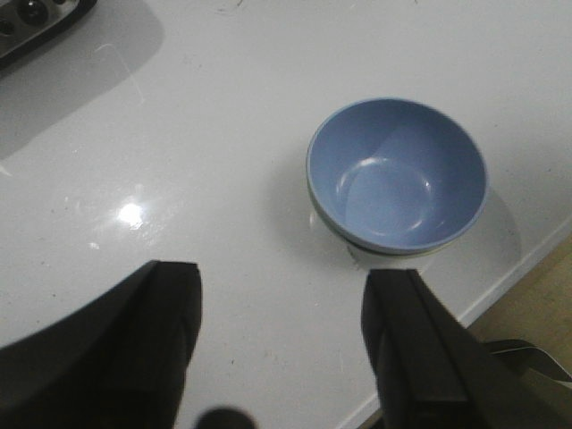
Please compute the straight-line distance between the spot at 276,149 and the spot at 441,71. Use inches. Digits only.
7.3
I wonder if the spot at 109,51 is further away from the camera than the spot at 144,215.
Yes
Say how far the spot at 408,236 is from the spot at 483,278. Use inches. Digits only.
2.9
Which one is more distant from the lens: the spot at 483,278 or the spot at 441,71?
spot at 441,71
Guess how far the spot at 276,149 is from the lens. Use inches. Digits only.
16.7
Give me the range from the camera to the spot at 281,260. Use inches. Digits only.
15.0
